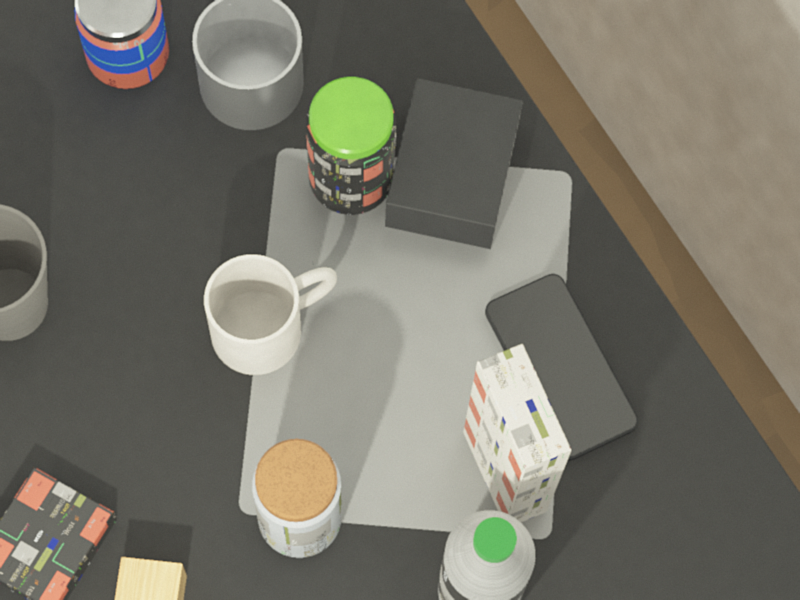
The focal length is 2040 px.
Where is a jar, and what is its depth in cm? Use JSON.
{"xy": [351, 145], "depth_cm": 156.7}
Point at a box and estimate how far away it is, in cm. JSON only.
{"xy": [452, 163], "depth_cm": 164.7}
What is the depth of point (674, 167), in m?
2.311
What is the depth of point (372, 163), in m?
1.589
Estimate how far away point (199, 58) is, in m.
1.642
